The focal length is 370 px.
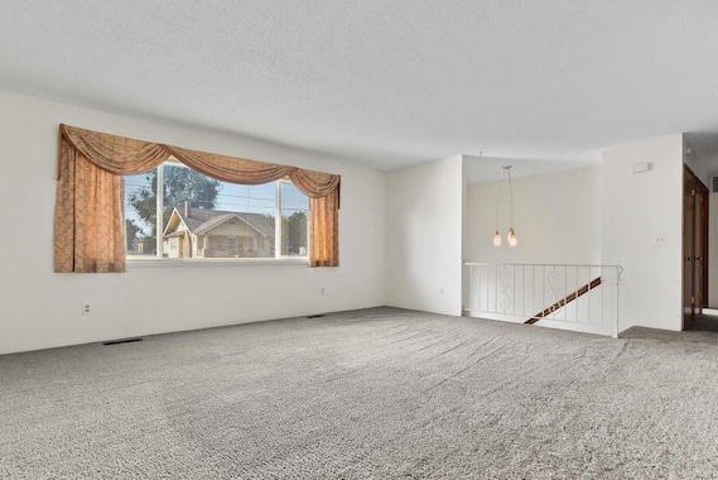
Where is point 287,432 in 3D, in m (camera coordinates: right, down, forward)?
(-0.40, 1.07, 2.09)

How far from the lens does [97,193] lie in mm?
4337

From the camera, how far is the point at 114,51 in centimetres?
301

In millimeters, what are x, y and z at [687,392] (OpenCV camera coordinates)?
(2356, 1091, 2564)

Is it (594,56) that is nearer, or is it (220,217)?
(594,56)

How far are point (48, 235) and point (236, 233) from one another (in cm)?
204

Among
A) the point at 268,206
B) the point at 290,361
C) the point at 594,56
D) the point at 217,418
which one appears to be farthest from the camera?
the point at 268,206

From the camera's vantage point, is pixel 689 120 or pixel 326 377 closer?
pixel 326 377

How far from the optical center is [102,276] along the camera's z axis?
4.35 m

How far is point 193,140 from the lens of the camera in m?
4.99

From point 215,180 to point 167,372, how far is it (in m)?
2.84

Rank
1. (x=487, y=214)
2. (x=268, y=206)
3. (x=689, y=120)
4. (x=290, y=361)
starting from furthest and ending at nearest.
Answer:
(x=487, y=214) > (x=268, y=206) > (x=689, y=120) > (x=290, y=361)

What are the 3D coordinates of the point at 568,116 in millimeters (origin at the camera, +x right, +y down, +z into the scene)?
(2391, -1401, 4158)

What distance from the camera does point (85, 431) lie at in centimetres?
215

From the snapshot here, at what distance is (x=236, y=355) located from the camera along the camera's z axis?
368 cm

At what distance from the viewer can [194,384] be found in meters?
2.89

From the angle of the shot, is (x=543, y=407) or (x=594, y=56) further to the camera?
(x=594, y=56)

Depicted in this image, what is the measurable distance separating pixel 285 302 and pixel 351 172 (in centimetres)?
257

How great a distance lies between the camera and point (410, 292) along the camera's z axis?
6.72 meters

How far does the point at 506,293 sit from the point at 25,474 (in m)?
7.01

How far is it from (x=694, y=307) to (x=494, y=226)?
3.63 m

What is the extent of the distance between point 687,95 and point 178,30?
4.50 meters

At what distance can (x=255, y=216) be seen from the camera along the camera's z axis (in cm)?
569
